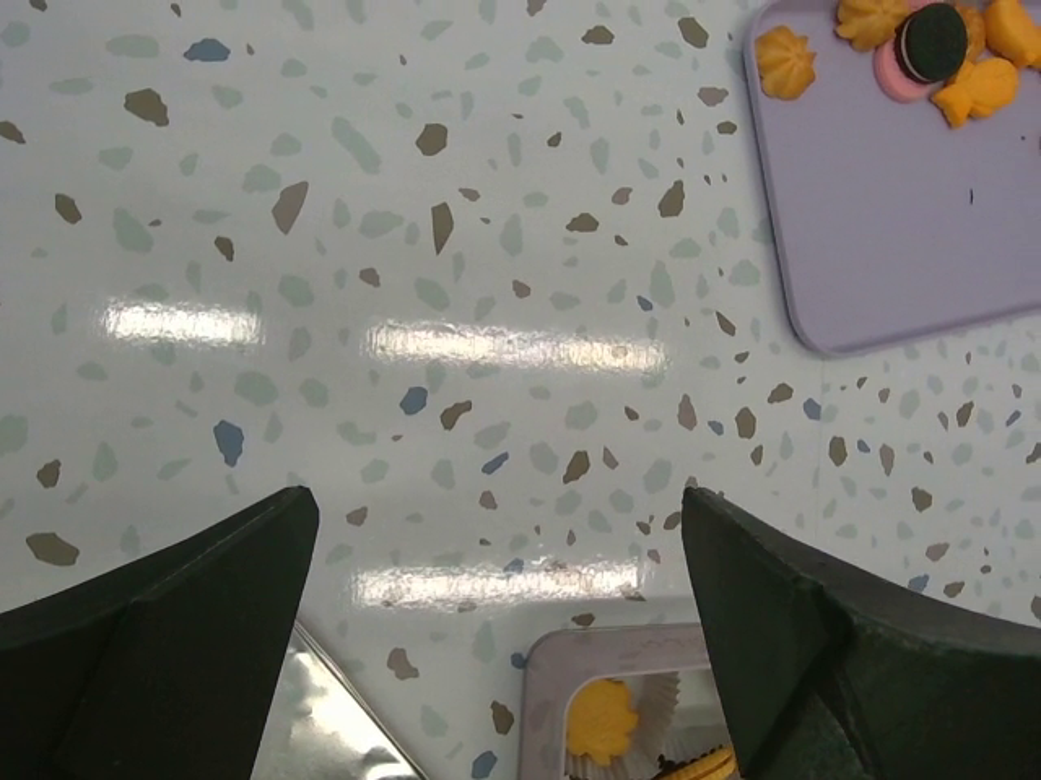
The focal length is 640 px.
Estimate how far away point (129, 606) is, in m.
0.079
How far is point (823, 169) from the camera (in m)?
0.395
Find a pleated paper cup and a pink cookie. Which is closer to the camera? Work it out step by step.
Pleated paper cup: pixel (656, 691), depth ≈ 33.5 cm
Pink cookie: pixel (905, 90), depth ≈ 40.3 cm
Compare the depths: 33.5 < 40.3
Answer: pleated paper cup
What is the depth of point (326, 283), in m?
0.310
